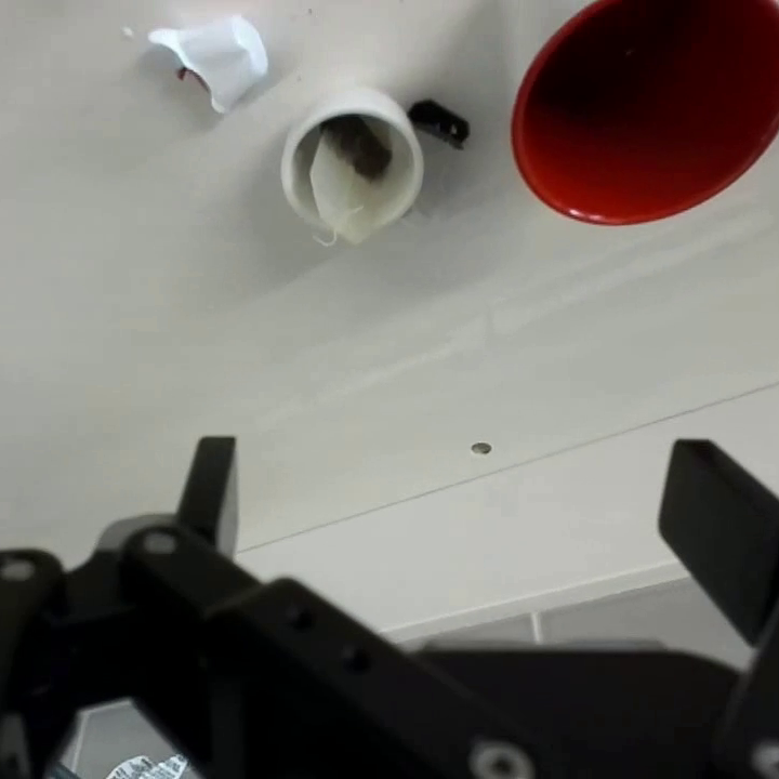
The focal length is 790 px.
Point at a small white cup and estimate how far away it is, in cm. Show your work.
Pixel: (407, 179)
Opposite edges: (290, 204), (413, 128)
Apparent size = √((413 − 290)² + (204 − 128)²) = 145 px
Physical size ≈ 6.3 cm
Depth = focal length × physical size / apparent size = 790 × 6.3 / 145 = 34.3 cm
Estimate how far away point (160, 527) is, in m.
0.120
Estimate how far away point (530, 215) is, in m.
0.421
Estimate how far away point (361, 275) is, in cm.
45.6
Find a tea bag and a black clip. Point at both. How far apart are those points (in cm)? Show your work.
Tea bag: at (342, 194), depth ≈ 36.5 cm
Black clip: at (438, 121), depth ≈ 38.1 cm
Gap across the image ≈ 6.1 cm
Depth gap = 38.1 − 36.5 = 1.6 cm
Distance = √(gap across the image² + depth gap²) = √(6.1² + 1.6²) = 6.3 cm
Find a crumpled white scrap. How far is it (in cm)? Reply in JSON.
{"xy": [223, 57], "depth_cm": 34.4}
